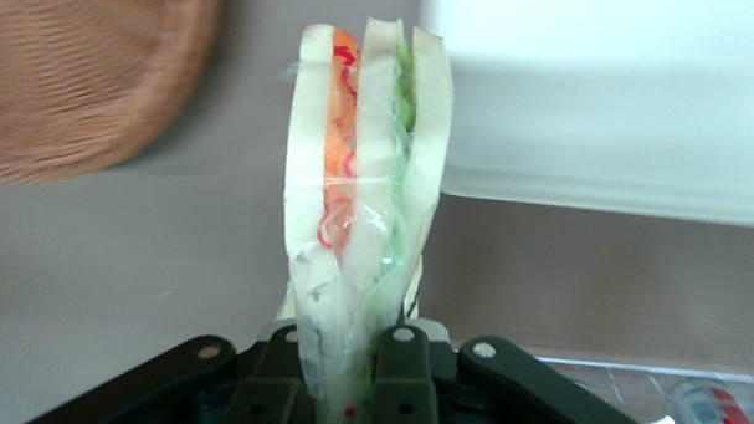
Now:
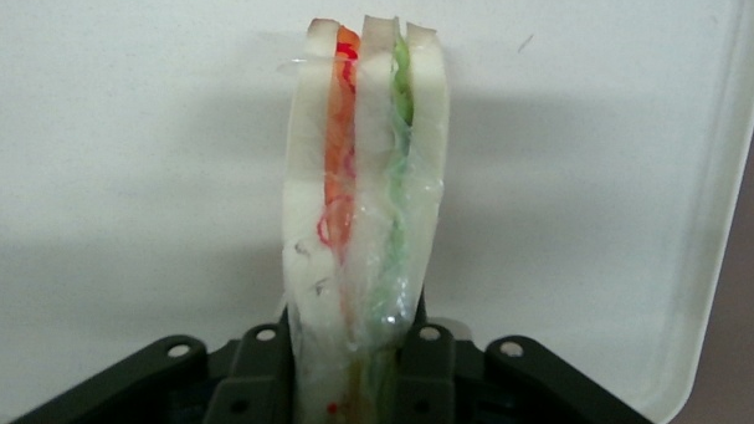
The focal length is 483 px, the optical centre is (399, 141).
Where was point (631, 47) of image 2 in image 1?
out of view
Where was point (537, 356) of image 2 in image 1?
on the gripper
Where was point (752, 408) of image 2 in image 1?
out of view
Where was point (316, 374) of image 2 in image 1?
moved
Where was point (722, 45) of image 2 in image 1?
out of view
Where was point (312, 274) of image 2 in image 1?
moved
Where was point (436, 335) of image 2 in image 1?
on the gripper
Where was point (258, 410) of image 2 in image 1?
on the gripper
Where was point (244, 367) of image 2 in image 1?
on the gripper
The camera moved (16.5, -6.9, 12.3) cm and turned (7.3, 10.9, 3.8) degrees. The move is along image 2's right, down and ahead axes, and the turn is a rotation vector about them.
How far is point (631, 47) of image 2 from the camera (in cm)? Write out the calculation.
In image 1: out of view, so can't triangulate
Estimated depth: about 21.6 cm
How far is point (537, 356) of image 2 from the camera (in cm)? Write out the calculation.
In image 1: it moves with the camera, so can't triangulate
Estimated depth: about 10.7 cm
